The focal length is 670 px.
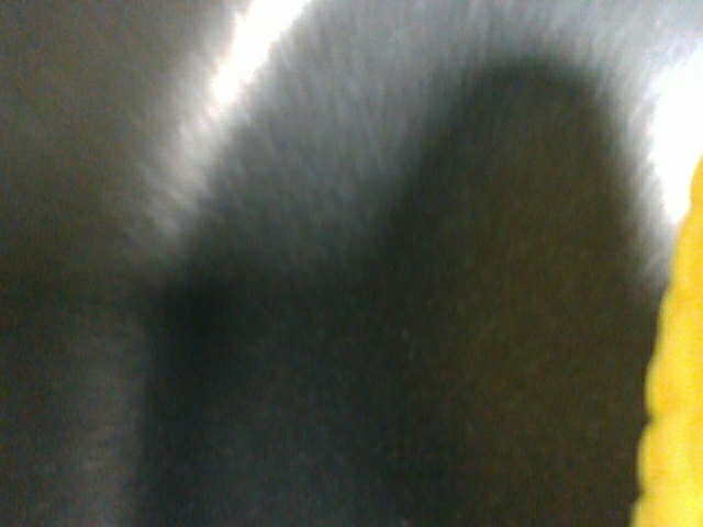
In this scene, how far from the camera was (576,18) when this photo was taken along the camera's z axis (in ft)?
0.214

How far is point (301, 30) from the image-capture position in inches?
2.58

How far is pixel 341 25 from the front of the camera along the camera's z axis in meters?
0.065

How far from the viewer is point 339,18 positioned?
0.065 meters

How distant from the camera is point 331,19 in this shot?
65mm

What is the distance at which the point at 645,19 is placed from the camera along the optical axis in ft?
0.212
